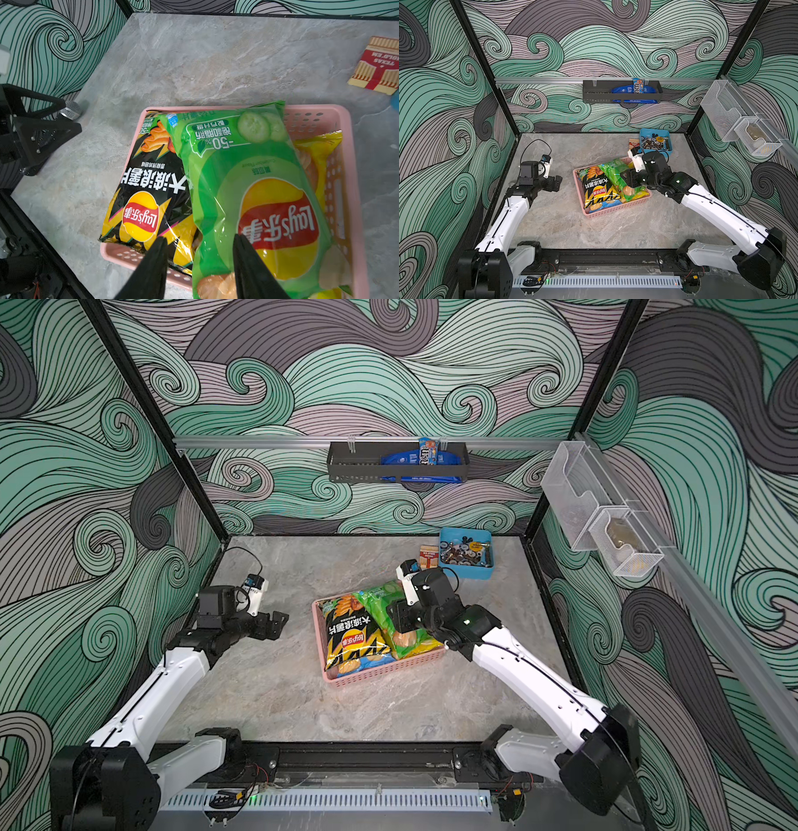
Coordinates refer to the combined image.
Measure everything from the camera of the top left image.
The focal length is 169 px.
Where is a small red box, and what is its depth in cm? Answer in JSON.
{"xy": [382, 65], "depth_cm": 29.4}
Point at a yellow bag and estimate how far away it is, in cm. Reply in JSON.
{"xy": [317, 156], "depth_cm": 22.2}
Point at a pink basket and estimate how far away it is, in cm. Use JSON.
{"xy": [343, 125], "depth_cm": 22.4}
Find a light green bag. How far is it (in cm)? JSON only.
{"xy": [252, 182], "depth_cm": 14.9}
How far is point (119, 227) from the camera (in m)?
0.231
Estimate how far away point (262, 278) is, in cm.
6.4
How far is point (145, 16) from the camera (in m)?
0.578
